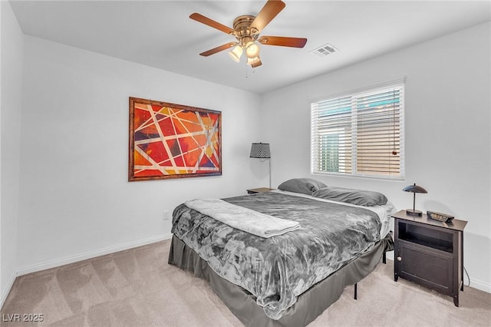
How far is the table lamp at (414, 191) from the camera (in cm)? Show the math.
Edges: (415, 183), (415, 216)
Actual size ≈ 34.2 cm
Size in pixels = 216 − 183 = 33 px
Focal length ≈ 220 px
Distance = focal length × actual size / size in pixels = 220 × 34.2 / 33 = 228.0 cm
